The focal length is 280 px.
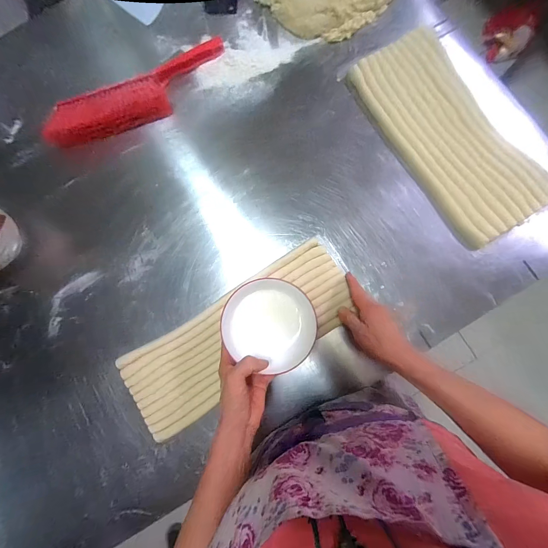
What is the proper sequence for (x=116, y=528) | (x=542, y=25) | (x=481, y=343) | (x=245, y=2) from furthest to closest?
(x=481, y=343) → (x=542, y=25) → (x=245, y=2) → (x=116, y=528)

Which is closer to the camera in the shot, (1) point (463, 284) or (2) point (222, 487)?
(2) point (222, 487)

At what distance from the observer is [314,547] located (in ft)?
0.65

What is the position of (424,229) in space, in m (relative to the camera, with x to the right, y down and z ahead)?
(0.282, -0.084, 0.534)

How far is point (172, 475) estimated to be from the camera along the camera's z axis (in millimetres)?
508

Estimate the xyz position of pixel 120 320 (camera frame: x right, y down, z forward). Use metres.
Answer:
(-0.298, 0.090, 0.552)

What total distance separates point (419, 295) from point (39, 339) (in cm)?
74.4

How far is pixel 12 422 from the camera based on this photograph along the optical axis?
557 mm

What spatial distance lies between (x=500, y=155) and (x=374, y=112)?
0.25 metres

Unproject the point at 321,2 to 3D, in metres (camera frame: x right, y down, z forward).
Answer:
(0.094, -0.544, 0.570)

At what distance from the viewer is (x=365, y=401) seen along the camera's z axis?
0.43m

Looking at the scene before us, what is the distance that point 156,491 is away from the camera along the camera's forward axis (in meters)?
0.50

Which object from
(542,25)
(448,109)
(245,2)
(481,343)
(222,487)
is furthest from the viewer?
(481,343)

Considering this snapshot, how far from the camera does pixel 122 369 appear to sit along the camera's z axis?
1.690ft

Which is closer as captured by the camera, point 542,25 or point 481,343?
point 542,25

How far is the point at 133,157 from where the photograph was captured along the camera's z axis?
22.73 inches

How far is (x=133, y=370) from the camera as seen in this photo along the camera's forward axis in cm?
51.4

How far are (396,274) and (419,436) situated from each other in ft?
1.11

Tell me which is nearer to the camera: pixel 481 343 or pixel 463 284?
pixel 463 284

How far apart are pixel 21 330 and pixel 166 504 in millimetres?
438

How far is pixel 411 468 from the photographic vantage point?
0.21m

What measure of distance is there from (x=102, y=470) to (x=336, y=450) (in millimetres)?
503

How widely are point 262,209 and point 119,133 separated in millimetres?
331
